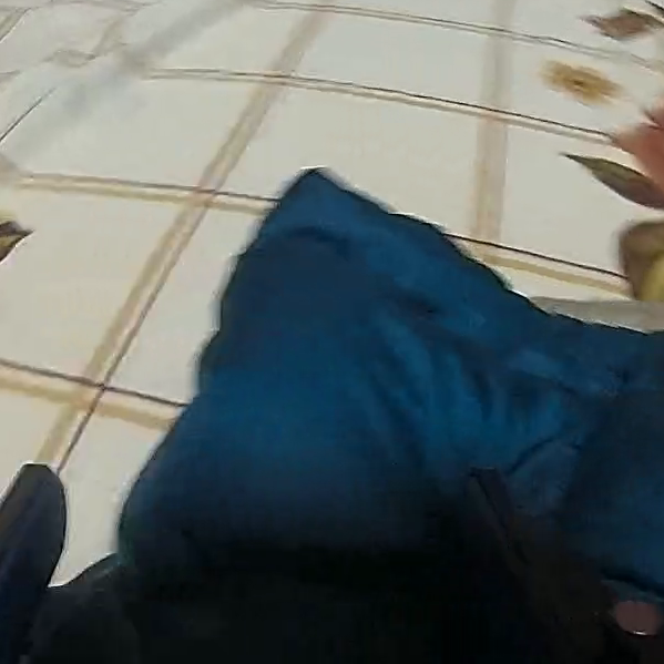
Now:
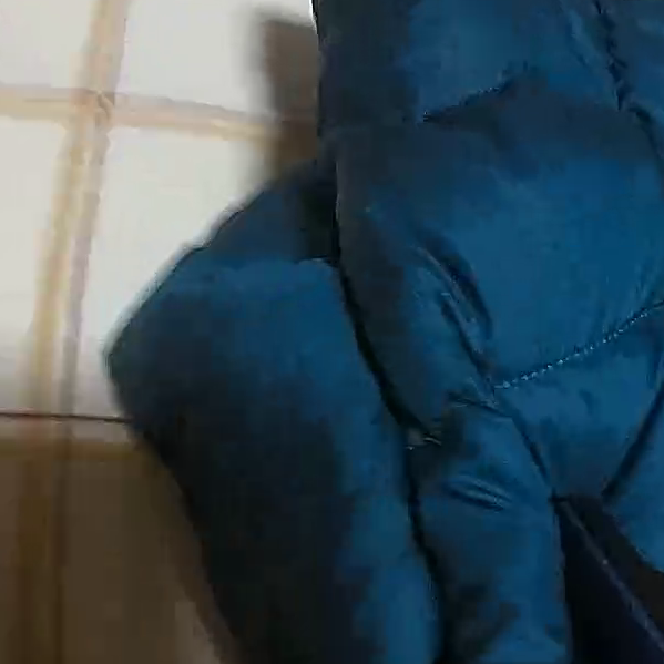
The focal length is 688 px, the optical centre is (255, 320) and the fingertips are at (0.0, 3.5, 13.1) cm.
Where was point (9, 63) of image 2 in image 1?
[37, 337]
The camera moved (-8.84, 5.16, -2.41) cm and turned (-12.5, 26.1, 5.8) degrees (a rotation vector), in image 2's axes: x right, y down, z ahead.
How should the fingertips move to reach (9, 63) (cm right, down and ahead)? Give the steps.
Match in image 1: (37, 337)
Lens distortion: large, but it mostly cancels out here
Corrected for the turn = (37, 337) rotated by (12.5, -26.1, -5.8) degrees = (-416, 213)
Disparity in x = -416 - 9 = -425 px
Pixels from centre = -416 - 255 = -671 px
Depth = (focal length · move right - pixels from centre · move ahead) / disparity = (688 · (-8.84) - (-671) · (-2.41)) / (-425) = (-6081.92 - 1617.11) / (-425) = -7699.03 / (-425) = 18.1 cm
Right of the camera ≈ -7.1 cm
Down from the camera ≈ -7.5 cm
Offset = (right, down, depth) - fingertips = (-7.1, -7.5, 18.1) - (0.0, 3.5, 13.1) = (-7.1, -11.0, 5.0) cm
If I closed now, would that point be between the fingertips? no
